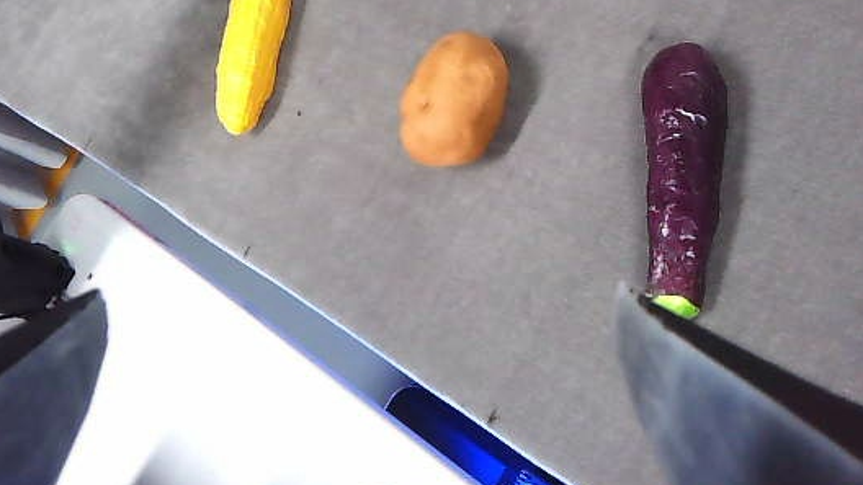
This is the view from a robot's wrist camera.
Align with the eggplant at (685, 169): left or right? Reply in plain English.

Right for the eggplant at (685, 169).

How far must the jaws travel forward to reach the level of the eggplant at (685, 169)? Reply in plain English.

24.6 centimetres forward.

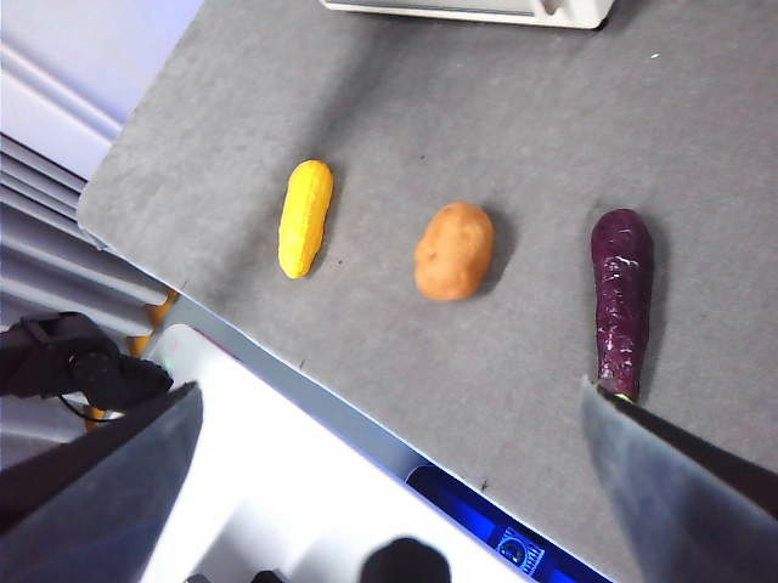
Align with the eggplant at (623, 298): left or right? Reply in plain English.

Right for the eggplant at (623, 298).

How far must the jaws travel forward to reach the level of the eggplant at (623, 298)? Reply in plain English.

25.0 centimetres forward.

